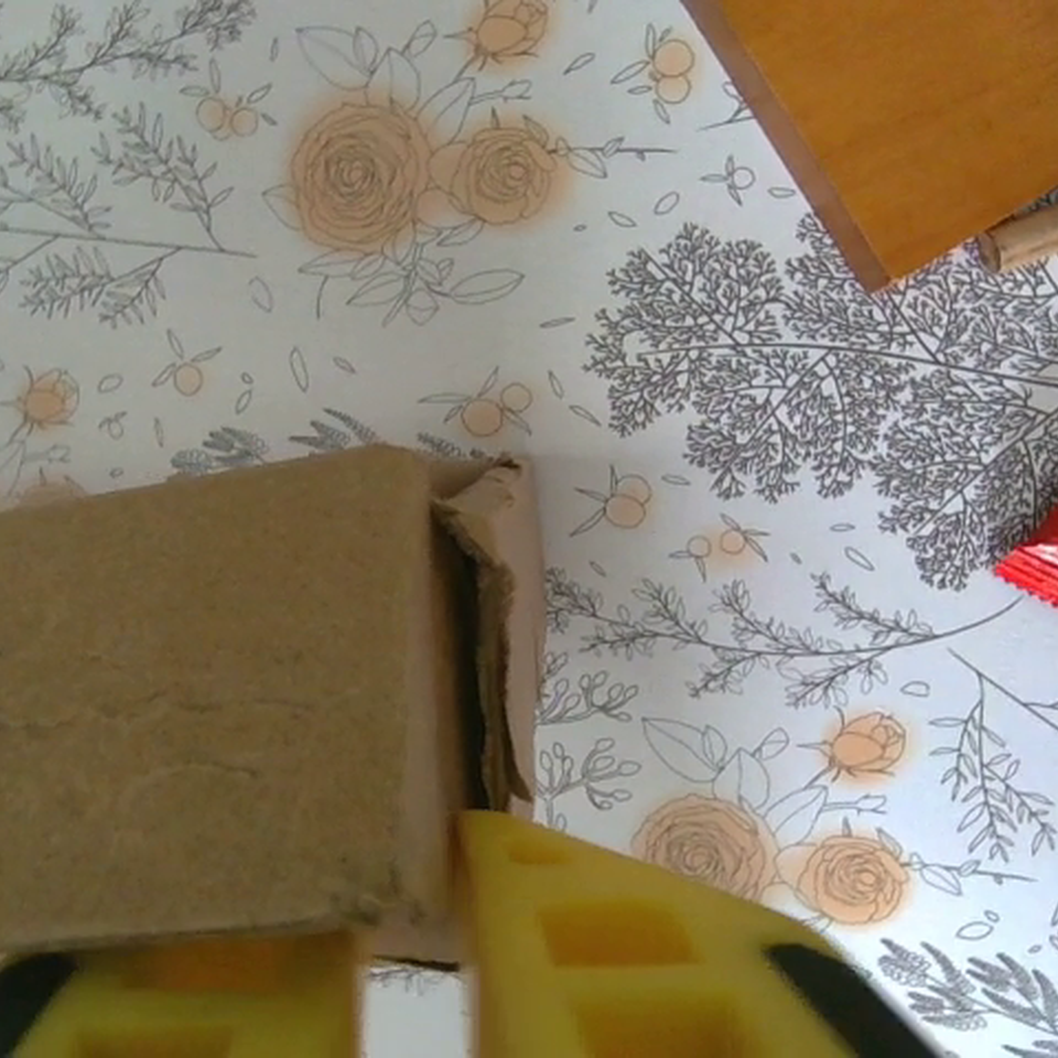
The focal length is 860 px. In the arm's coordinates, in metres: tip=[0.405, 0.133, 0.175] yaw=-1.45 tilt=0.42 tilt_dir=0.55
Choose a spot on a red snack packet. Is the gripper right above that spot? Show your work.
Red snack packet: pixel (1054, 567)
Spot straight below the gripper: (506, 617)
Gap right in the picture ≈ 0.139 m
Gap up in the picture ≈ 0.016 m
Picture right, in the arm's axes = (cos(yaw), sin(yaw)) = (cos(-1.45), sin(-1.45)) = (0.121, -0.993)
Picture up, in the arm's axes = (-sin(yaw), cos(yaw)) = (0.993, 0.121)
Move = gap right × picture right + gap up × picture up = 0.139 × (0.121, -0.993) + 0.016 × (0.993, 0.121) = (0.033, -0.136) m
Target = tip + move = (0.405, 0.133) + (0.033, -0.136) = (0.438, -0.003) m
Length of the move = √(0.033² + (-0.136)²) = 0.140 m
Lined up (within 0.02 m)? 0.140 ≥ 0.02, so no
